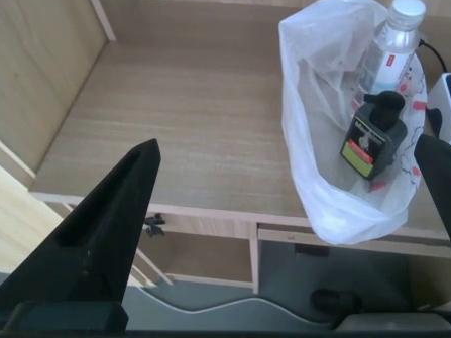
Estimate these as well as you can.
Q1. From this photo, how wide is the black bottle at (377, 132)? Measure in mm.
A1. Roughly 64 mm.

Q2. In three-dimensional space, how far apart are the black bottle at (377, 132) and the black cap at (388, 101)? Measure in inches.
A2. Roughly 1.7 in.

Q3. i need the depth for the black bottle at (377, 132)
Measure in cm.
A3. Roughly 39.9 cm.

